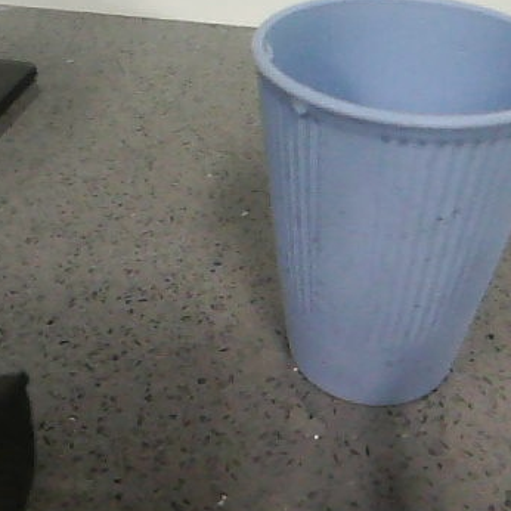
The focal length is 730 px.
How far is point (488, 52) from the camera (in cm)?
19.3
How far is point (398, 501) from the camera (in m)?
0.199
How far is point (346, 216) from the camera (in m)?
0.167
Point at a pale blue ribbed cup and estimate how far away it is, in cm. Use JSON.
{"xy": [405, 179], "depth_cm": 15.7}
